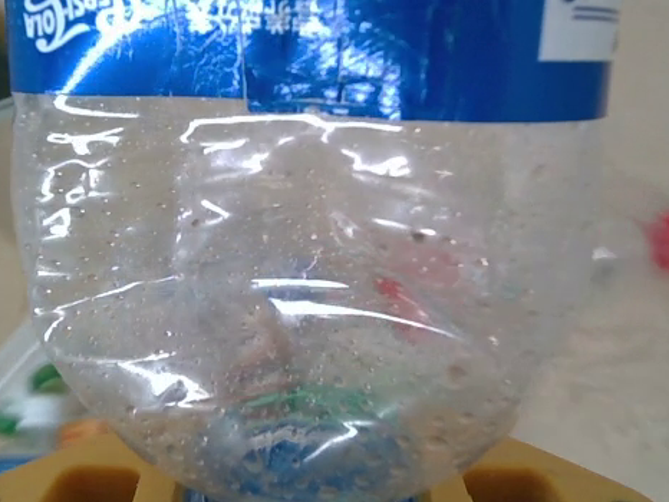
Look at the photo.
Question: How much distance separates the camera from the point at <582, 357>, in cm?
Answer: 30 cm

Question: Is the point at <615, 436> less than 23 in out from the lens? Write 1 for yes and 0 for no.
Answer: 1

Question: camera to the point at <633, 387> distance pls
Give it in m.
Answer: 0.29 m

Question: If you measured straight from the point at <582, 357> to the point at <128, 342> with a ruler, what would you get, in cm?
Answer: 29 cm

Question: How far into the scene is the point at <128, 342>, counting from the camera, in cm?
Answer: 6 cm

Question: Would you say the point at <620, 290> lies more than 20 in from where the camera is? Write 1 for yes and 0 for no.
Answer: 0

